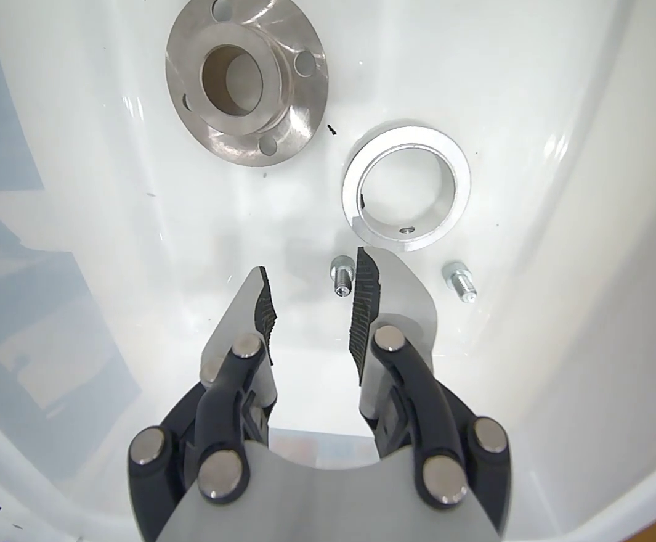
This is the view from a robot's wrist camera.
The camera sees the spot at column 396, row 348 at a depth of 0.082 m.
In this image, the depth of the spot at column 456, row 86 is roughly 0.103 m.
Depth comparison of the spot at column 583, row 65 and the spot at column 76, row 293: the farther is the spot at column 76, row 293.
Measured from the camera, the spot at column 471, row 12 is 0.091 m away.
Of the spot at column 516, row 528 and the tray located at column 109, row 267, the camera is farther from the tray located at column 109, row 267.
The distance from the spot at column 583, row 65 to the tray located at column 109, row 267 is 0.226 m.
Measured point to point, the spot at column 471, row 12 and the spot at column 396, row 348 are 0.111 m apart.
